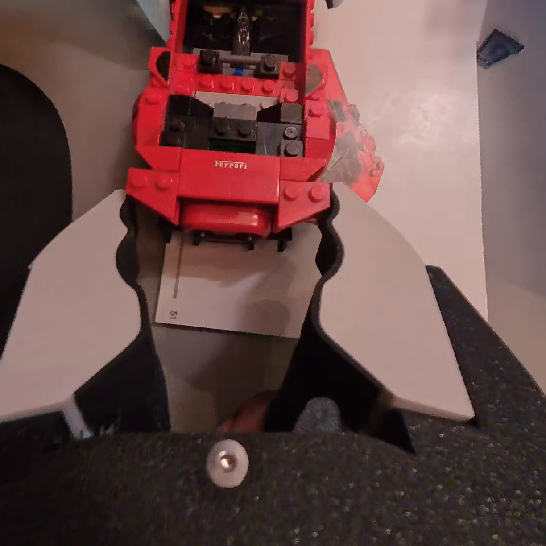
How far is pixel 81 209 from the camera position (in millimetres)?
142

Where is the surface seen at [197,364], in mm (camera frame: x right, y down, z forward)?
(-31, 34, 146)

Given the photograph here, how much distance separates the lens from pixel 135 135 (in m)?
0.120

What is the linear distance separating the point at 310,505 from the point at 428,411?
27mm

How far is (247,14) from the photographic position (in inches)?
5.53

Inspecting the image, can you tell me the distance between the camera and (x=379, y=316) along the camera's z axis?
0.266 feet

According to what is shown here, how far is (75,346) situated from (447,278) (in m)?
0.083

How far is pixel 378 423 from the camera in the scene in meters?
0.071

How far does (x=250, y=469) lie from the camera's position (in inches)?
2.14

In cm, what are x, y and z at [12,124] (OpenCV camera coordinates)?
(-10.3, -5.9, 12.3)

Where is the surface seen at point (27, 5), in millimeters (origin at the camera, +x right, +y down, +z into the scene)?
(-117, -128, 140)

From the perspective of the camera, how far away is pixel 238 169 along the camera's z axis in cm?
11.2

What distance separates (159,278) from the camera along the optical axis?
145 millimetres

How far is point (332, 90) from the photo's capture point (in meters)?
0.154
